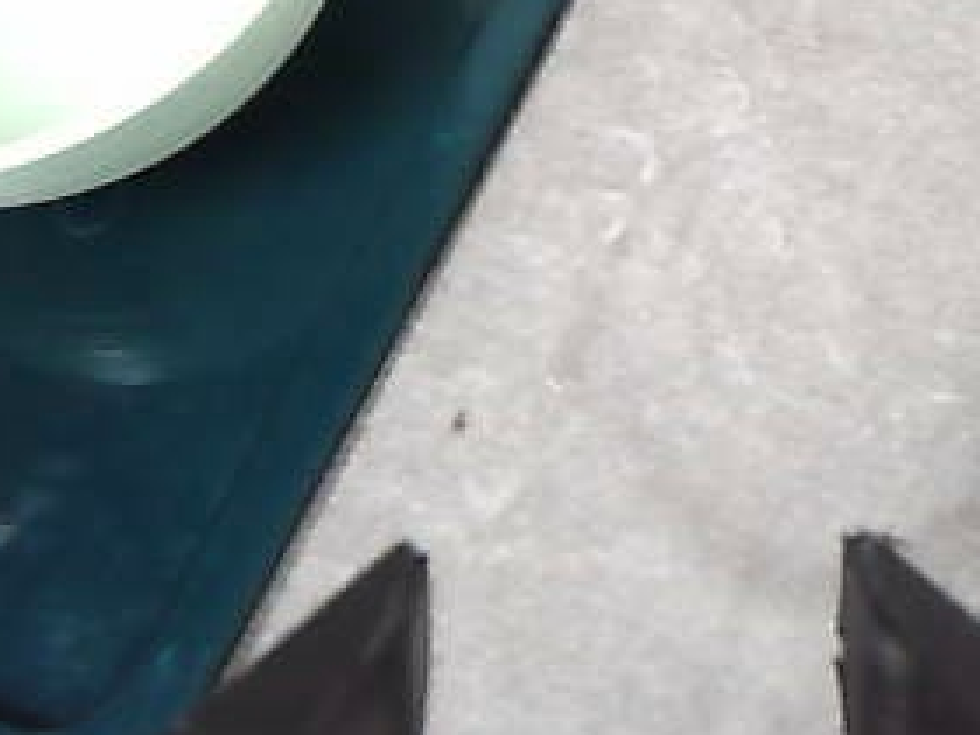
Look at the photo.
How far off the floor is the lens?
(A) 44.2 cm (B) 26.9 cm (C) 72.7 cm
(B) 26.9 cm
